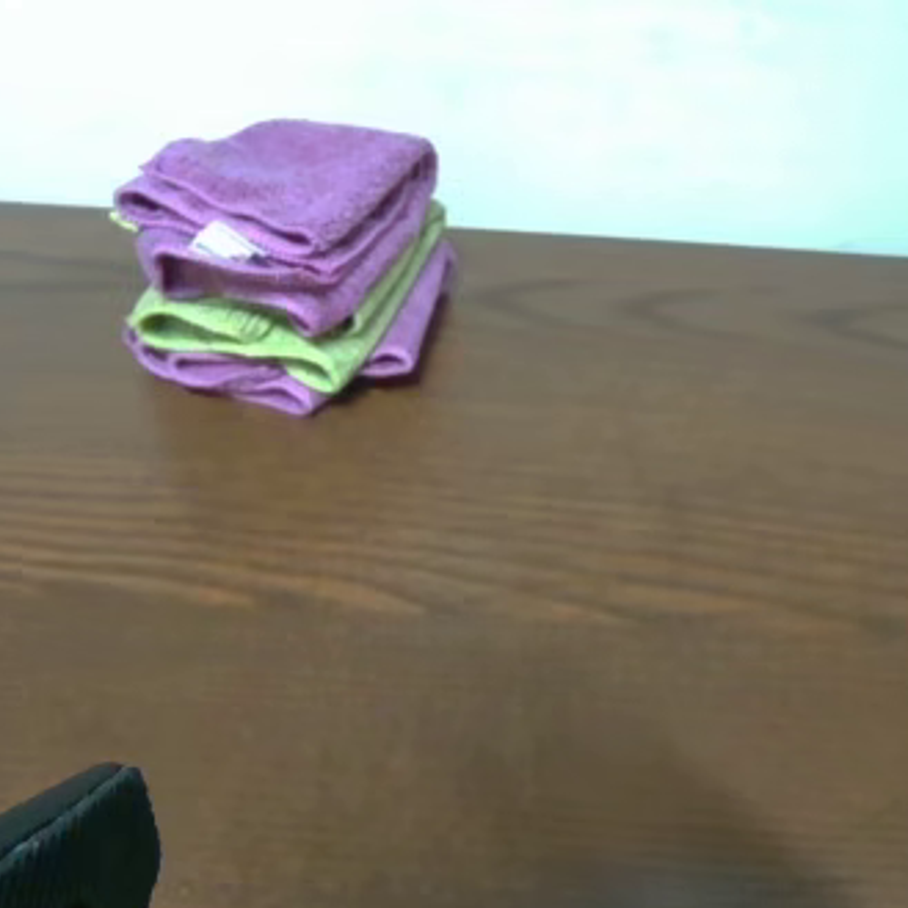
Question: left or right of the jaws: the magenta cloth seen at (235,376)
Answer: left

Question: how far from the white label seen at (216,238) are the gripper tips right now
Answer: 33cm

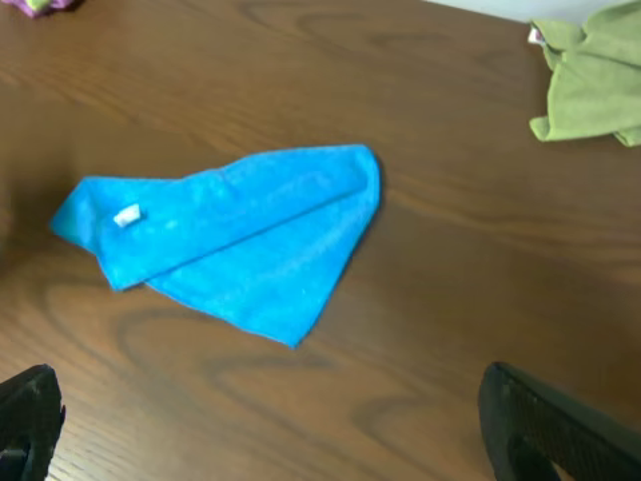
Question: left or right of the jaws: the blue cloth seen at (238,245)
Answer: left

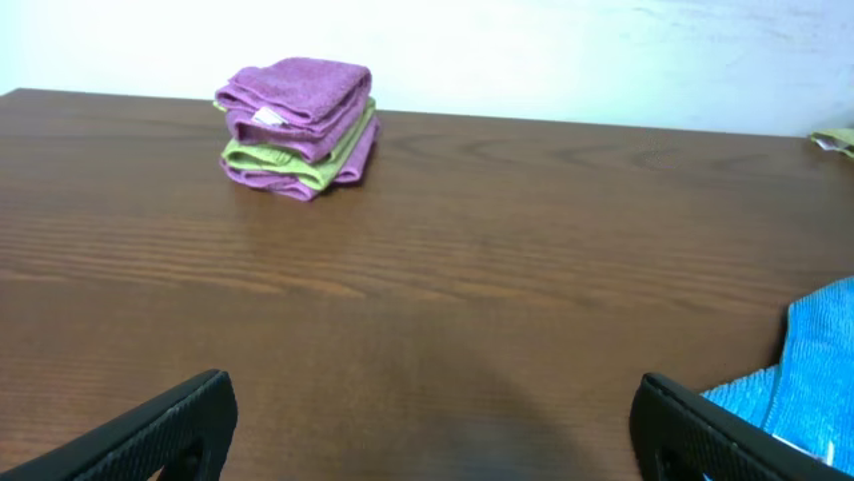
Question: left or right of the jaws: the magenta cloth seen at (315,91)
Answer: left

